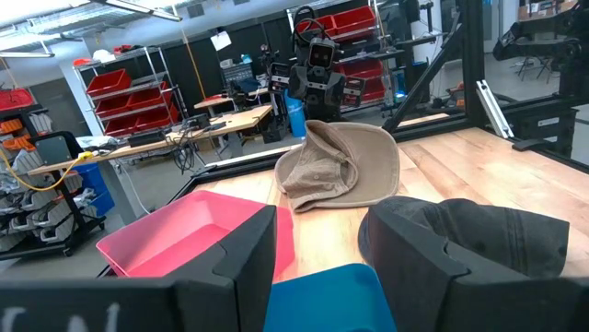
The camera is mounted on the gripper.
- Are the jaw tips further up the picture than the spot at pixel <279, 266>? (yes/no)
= yes
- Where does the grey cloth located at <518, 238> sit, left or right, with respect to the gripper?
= right
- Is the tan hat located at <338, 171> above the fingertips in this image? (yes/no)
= yes
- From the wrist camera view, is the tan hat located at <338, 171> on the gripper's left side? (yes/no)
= no
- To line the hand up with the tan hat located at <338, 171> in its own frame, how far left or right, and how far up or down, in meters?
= right 0.062; down 0.132
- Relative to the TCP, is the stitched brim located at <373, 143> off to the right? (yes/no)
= yes
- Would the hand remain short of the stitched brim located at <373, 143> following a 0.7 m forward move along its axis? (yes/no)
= no
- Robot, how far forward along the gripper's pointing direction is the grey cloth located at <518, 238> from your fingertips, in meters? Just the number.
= 0.148
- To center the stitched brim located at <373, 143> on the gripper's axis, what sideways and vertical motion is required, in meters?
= right 0.124; down 0.083
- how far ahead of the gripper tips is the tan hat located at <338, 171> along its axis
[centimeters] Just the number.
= 40.5
